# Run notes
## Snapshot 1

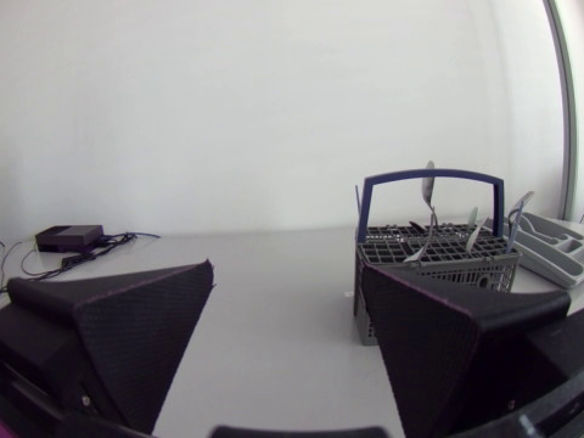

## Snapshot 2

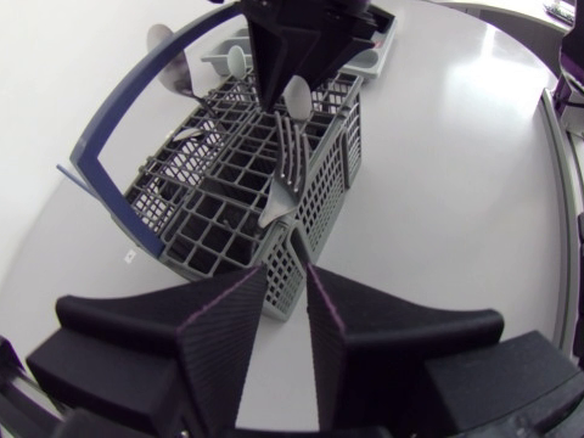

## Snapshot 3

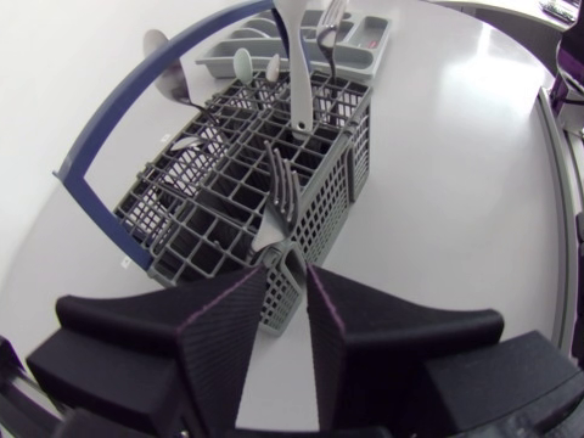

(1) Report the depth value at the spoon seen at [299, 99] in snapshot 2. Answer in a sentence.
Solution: By my estimate, the spoon seen at [299, 99] in snapshot 2 is 0.194 meters from the camera.
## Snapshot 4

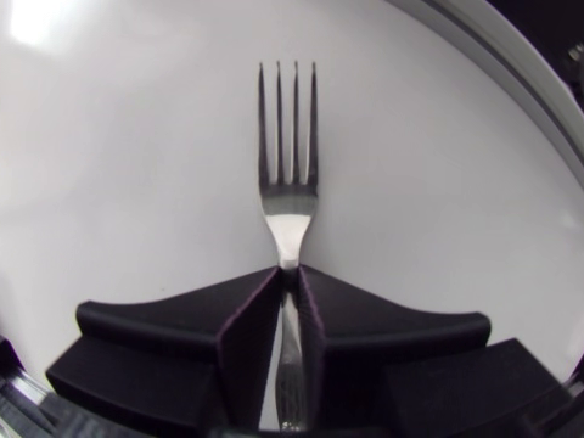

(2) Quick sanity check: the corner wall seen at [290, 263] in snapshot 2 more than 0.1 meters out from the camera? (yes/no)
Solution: Yes
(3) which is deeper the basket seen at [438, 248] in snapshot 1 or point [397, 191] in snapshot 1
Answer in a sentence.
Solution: Between point [397, 191] in snapshot 1 and the basket seen at [438, 248] in snapshot 1, the one that lies farther from the camera is point [397, 191] in snapshot 1.
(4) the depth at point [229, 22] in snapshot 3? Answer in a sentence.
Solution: By my estimate, point [229, 22] in snapshot 3 is 0.138 meters from the camera.
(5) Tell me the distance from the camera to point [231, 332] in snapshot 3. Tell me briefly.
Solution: The depth of point [231, 332] in snapshot 3 is 0.072 meters.
